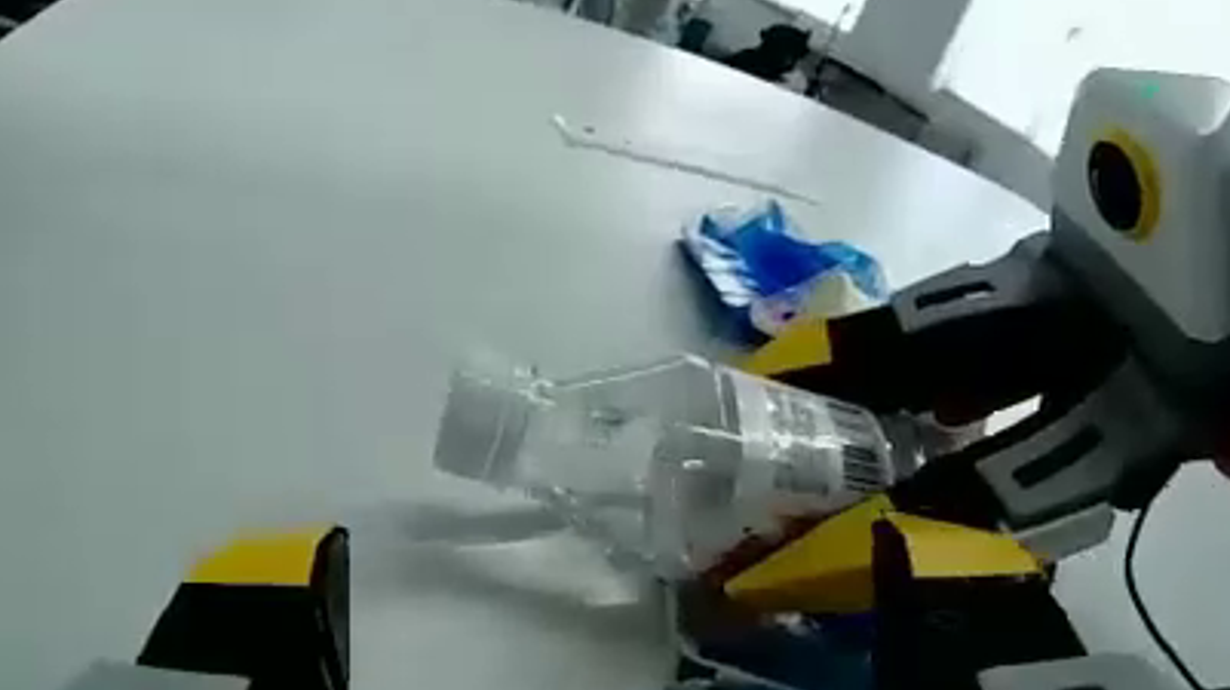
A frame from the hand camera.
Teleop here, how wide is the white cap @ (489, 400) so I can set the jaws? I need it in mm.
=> 19
